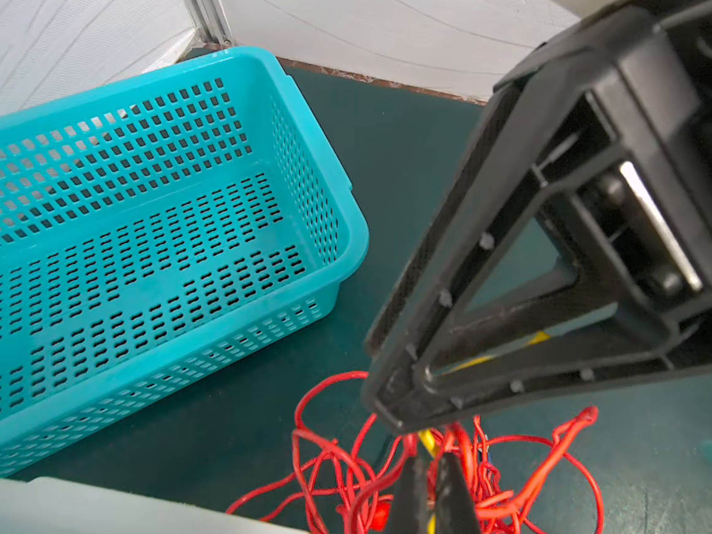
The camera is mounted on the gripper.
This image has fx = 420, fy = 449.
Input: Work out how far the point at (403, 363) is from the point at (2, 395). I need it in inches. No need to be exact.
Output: 16 inches
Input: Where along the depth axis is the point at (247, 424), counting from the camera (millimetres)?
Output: 337 millimetres
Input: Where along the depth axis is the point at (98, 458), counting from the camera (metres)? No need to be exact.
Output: 0.34 metres
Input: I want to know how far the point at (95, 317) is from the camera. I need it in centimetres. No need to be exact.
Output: 40 centimetres
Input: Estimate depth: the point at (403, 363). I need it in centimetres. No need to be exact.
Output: 11 centimetres
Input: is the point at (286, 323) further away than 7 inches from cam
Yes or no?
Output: yes
